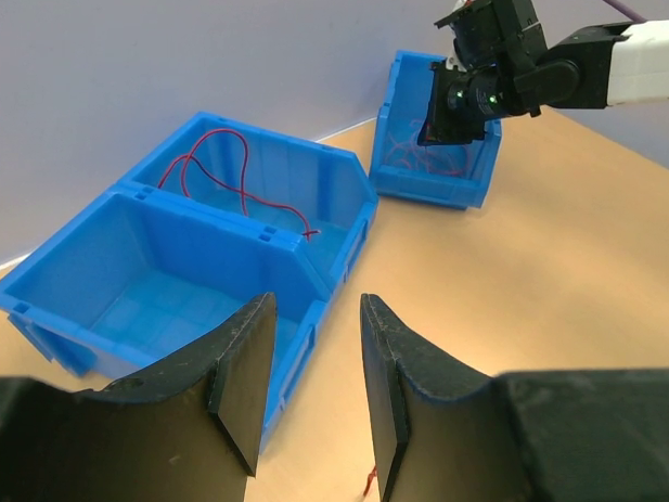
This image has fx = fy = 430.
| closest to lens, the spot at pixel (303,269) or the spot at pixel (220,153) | spot at pixel (303,269) |
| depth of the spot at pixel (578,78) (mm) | 371 |
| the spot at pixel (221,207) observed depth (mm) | 555 |
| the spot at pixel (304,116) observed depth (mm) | 644 |
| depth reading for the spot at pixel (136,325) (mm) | 438 |
